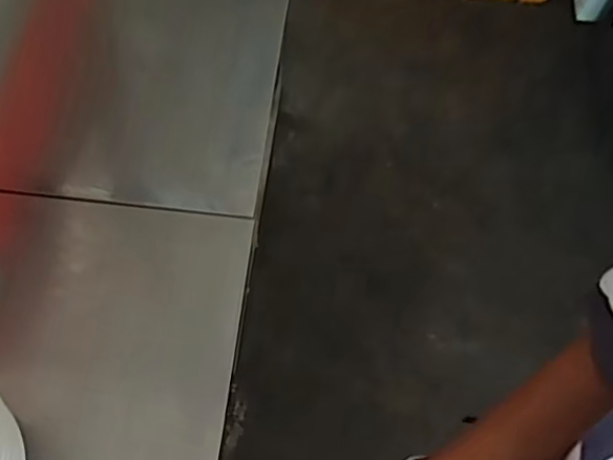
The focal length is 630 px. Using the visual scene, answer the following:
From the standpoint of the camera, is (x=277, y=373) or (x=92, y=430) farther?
(x=277, y=373)

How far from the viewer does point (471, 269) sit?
183.9 cm

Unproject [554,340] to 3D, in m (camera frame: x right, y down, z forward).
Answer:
(0.648, 0.310, 1.810)

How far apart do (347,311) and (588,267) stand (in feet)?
2.22

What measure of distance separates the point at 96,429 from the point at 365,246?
1170 mm

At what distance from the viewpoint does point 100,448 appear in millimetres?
704

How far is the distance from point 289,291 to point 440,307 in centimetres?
40.6

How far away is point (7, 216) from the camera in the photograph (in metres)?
0.81

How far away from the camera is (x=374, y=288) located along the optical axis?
1771mm

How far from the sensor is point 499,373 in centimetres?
172.2

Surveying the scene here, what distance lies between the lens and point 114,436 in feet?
2.34

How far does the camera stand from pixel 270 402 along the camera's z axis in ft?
5.40

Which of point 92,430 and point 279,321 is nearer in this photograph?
point 92,430

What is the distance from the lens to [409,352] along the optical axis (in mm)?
1720

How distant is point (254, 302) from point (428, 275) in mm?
477

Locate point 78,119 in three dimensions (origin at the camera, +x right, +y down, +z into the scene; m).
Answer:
(-0.424, -0.203, 1.162)

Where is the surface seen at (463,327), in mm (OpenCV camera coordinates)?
(408, 270, 1771)

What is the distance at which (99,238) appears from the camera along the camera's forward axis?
788mm

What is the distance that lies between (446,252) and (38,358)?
1316mm

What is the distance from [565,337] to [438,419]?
41.4 centimetres
